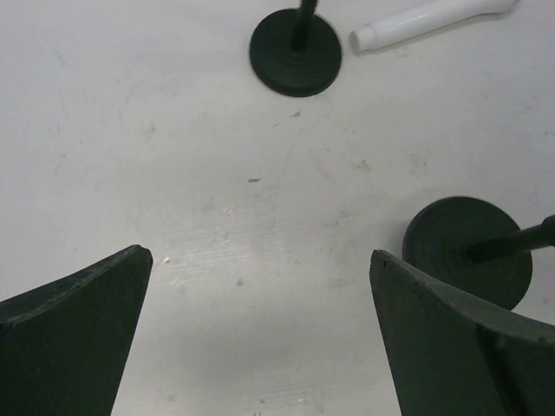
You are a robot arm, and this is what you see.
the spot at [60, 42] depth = 41.9 centimeters
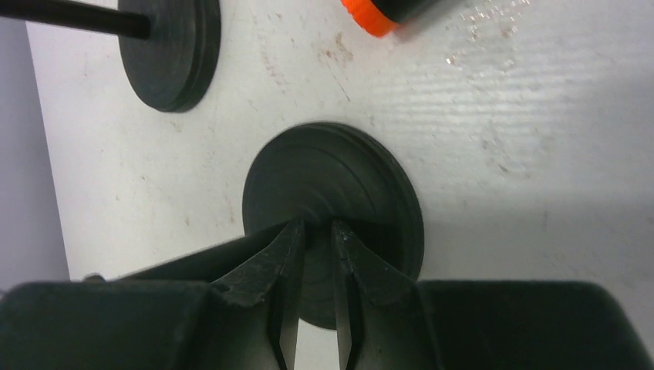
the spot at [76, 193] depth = 43.6 centimeters
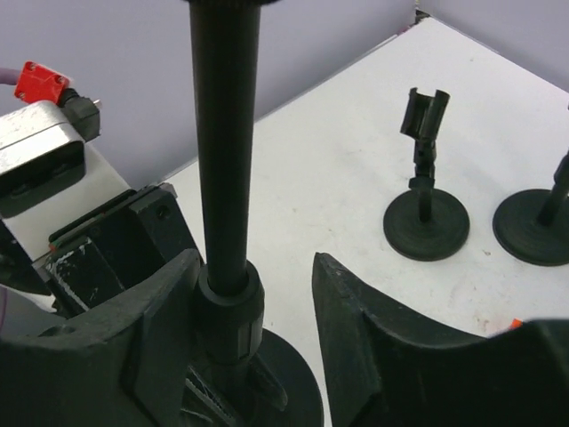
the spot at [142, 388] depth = 7.8 centimeters
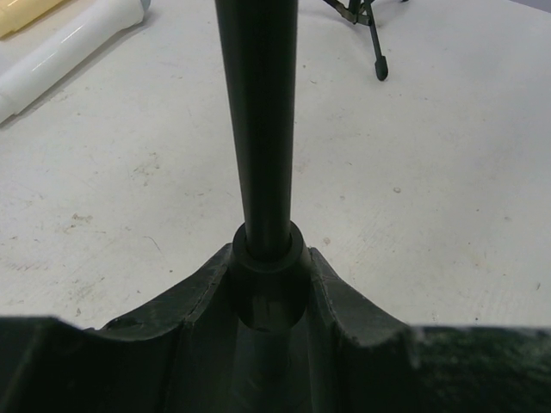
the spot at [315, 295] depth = 9.5 centimeters
